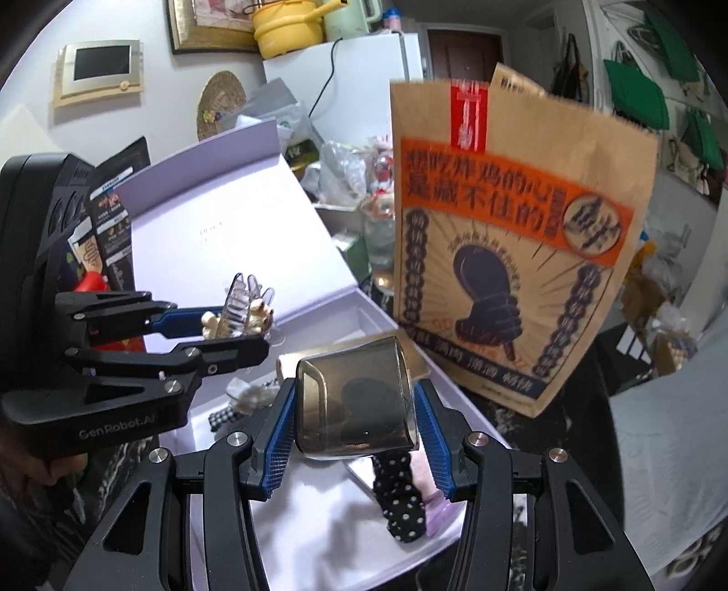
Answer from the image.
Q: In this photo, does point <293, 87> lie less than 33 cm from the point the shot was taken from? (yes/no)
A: No
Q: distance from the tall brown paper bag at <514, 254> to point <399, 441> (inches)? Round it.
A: Roughly 5 in
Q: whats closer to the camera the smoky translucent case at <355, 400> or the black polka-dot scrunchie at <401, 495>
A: The smoky translucent case
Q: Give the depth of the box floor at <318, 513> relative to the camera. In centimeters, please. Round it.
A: Roughly 17 cm
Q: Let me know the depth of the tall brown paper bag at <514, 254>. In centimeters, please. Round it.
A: Roughly 14 cm
